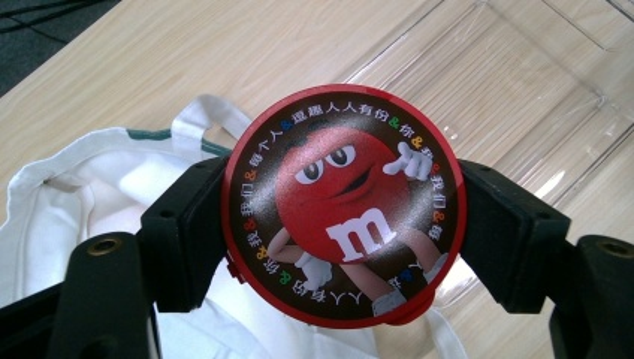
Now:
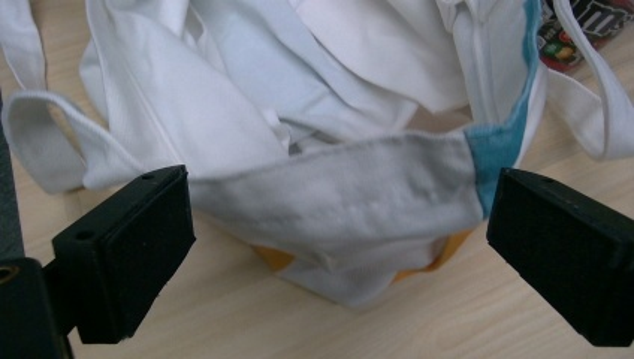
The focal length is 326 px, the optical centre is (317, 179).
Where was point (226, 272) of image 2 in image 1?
out of view
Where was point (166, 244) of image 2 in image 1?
on the gripper
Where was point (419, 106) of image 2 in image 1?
out of view
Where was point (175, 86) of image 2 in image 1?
out of view
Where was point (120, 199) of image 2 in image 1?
on the gripper
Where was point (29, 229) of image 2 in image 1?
out of view
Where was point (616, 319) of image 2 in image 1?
on the gripper
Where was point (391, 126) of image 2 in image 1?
out of view
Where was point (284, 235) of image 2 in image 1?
out of view
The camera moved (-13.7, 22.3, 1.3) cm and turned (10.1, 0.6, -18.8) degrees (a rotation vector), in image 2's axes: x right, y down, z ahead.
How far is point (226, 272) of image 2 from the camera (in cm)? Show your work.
Match in image 1: out of view, so can't triangulate
Estimated depth ≈ 20.0 cm
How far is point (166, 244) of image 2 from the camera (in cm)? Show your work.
Match in image 1: it moves with the camera, so can't triangulate
Estimated depth ≈ 7.9 cm
